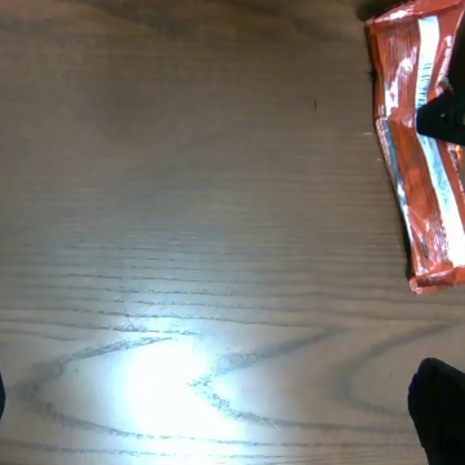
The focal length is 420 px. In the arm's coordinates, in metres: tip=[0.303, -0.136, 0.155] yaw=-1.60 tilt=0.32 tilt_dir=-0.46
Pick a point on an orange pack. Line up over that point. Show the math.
Orange pack: pixel (412, 34)
Going straight down, the gripper lands at: (167, 242)
Error right in the image ≈ 0.143 m
Error up in the image ≈ 0.124 m
Image right, in the arm's axes = (cos(yaw), sin(yaw)) = (cos(-1.60), sin(-1.60)) = (-0.029, -1.000)
Image up, in the arm's axes = (-sin(yaw), cos(yaw)) = (1.000, -0.029)
Move = error right · image right + error up · image up = 0.143 · (-0.029, -1.000) + 0.124 · (1.000, -0.029) = (0.120, -0.147) m
Target = tip + move = (0.303, -0.136) + (0.120, -0.147) = (0.423, -0.283) m
Distance to move = √(0.120² + (-0.147)²) = 0.190 m
Lined up to begin with (within 0.02 m)? 0.190 ≥ 0.02, so no
